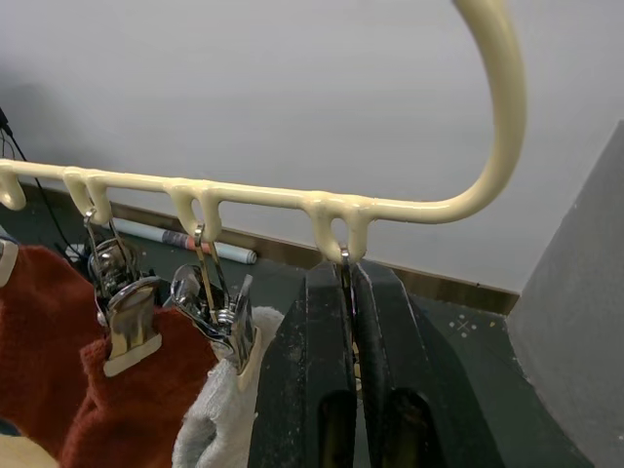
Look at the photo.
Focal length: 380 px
Along the optical axis, pixel (368, 218) is offset behind pixel (344, 346) by 3.0 centimetres.
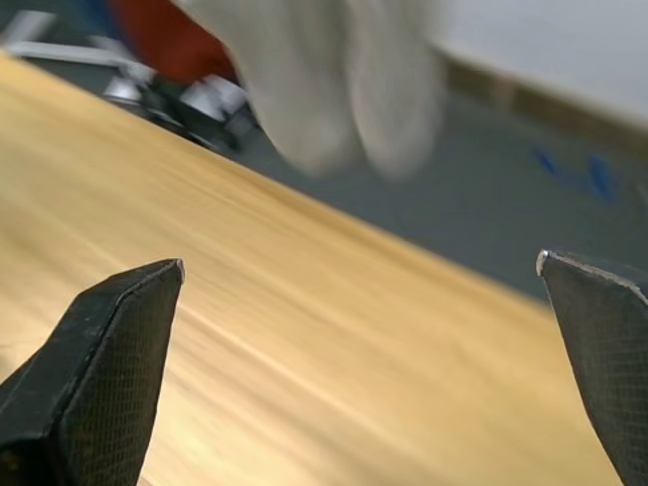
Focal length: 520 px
Along the optical axis, pixel (174, 189) is offset behind pixel (414, 437) by 8.5 centimetres.
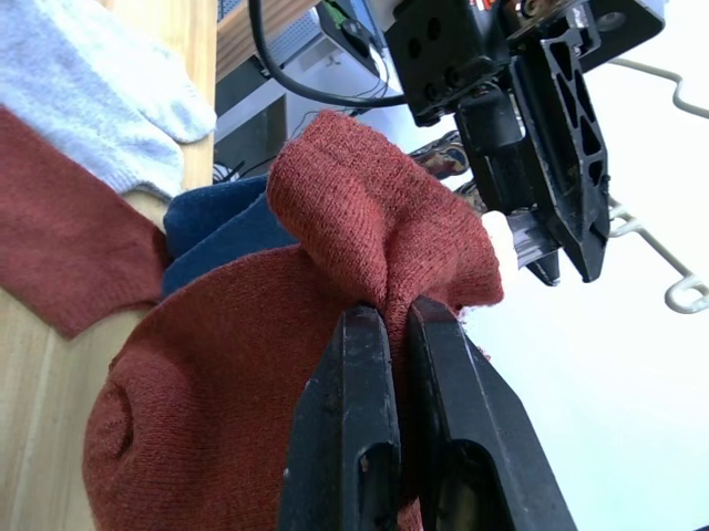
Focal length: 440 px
Along the optical axis, pixel (397, 39) is offset behind pixel (473, 357) by 6.4 centimetres.
